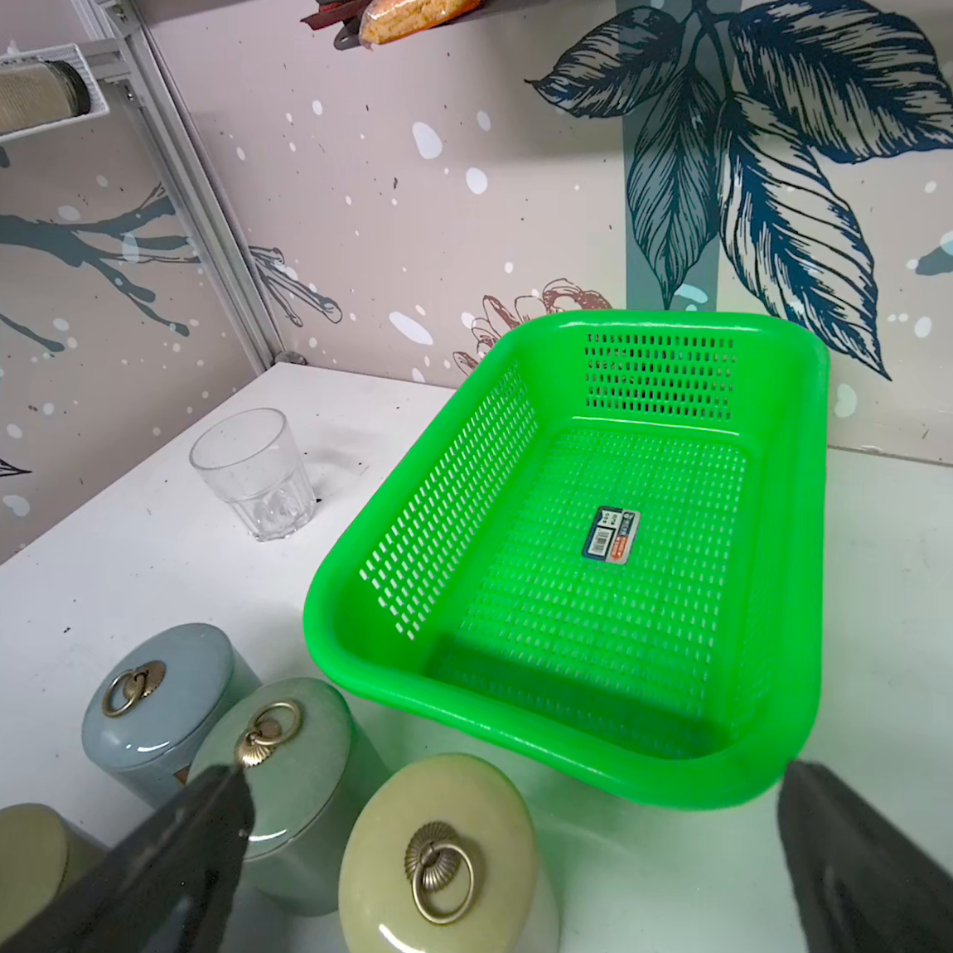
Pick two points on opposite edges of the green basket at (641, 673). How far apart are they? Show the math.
True size: about 26.9 cm
Opposite edges: (332, 550), (821, 563)
Size in pixels = sqrt((821 - 332)^2 + (563 - 550)^2) = 489 px
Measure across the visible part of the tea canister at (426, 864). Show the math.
True size: about 7.9 cm
Opposite edges: (343, 864), (542, 864)
Size in pixels = 542 - 343 = 199 px
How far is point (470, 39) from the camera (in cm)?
47.8
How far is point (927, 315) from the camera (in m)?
0.435
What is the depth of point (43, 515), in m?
0.638
